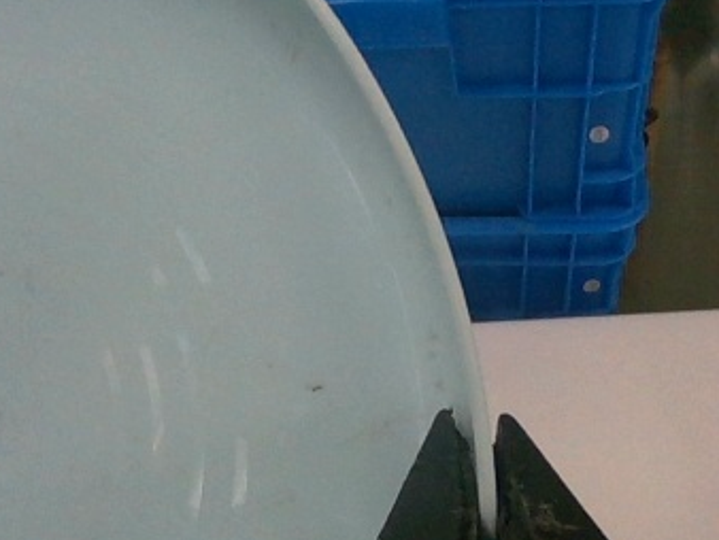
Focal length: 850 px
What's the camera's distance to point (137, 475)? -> I'd say 4.9in.
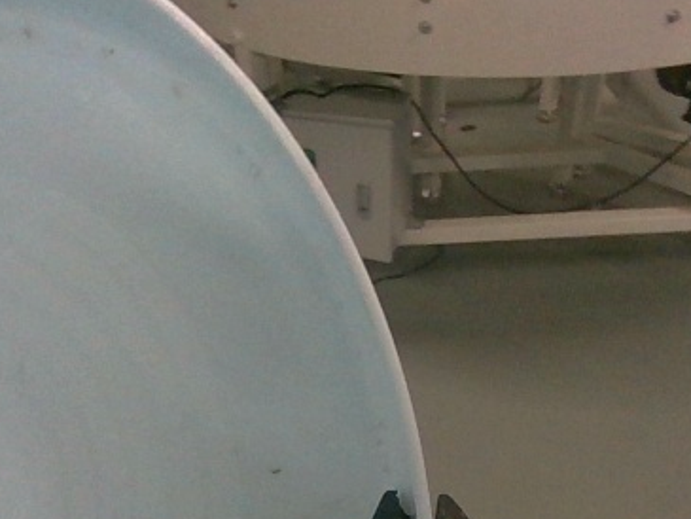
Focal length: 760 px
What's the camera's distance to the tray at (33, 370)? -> I'd say 5.0in.
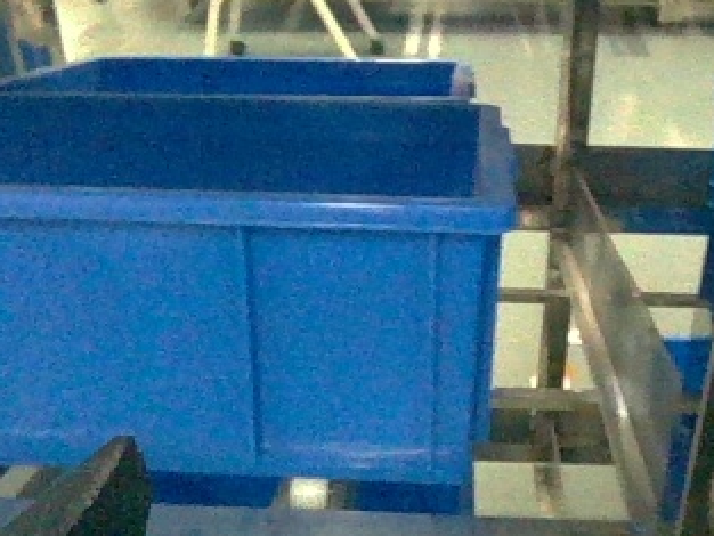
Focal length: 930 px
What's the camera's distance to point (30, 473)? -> I'd say 22.5in.
